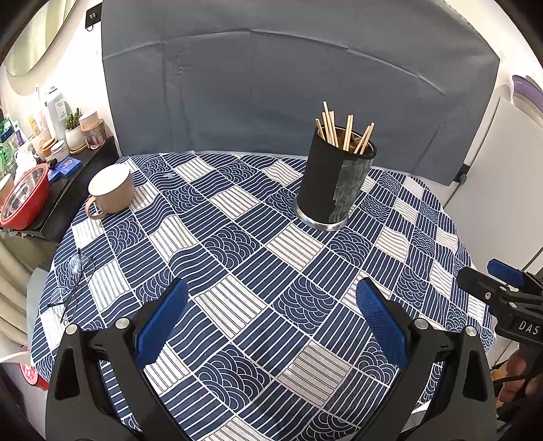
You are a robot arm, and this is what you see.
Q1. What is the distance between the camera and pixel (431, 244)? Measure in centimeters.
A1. about 39 centimeters

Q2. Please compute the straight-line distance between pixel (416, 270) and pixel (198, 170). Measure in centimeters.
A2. about 53 centimeters

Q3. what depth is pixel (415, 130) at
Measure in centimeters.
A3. about 46 centimeters

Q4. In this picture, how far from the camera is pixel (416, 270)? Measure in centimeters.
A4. about 34 centimeters

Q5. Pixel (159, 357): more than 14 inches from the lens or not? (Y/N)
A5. N

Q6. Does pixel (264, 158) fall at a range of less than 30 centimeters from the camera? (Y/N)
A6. N

